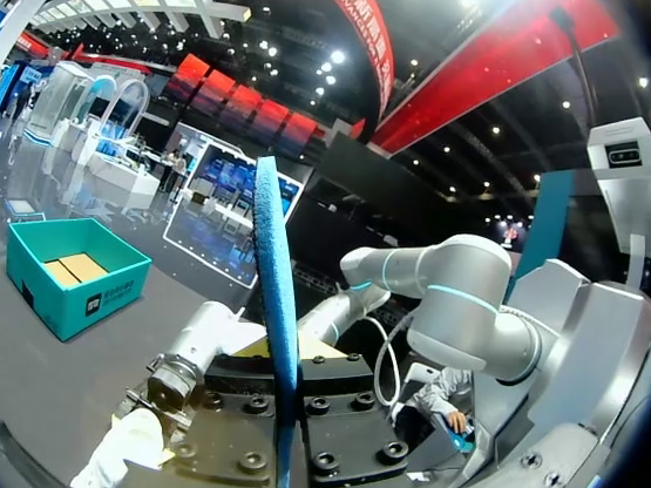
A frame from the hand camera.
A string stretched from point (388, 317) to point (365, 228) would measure 1.0 m.
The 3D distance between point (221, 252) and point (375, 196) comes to 2.9 m.
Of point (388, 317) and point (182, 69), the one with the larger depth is point (182, 69).
